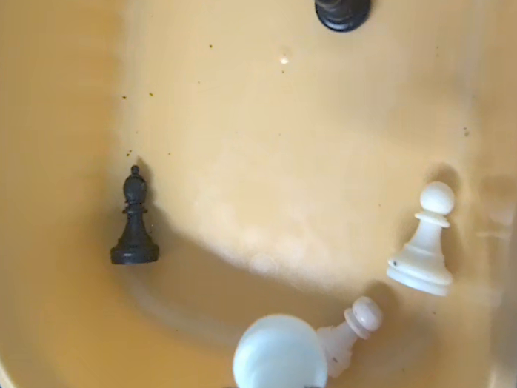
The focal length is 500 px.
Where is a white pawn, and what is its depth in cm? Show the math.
Pixel: (420, 269)
Opposite edges: (414, 288), (451, 190)
Apparent size = √((451 − 414)² + (288 − 190)²) = 105 px
Actual size ≈ 3.3 cm
Depth = focal length × actual size ÷ apparent size = 500 × 3.3 ÷ 105 = 15.7 cm
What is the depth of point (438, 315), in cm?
17.3
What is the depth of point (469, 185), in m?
0.17
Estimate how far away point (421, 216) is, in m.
0.17
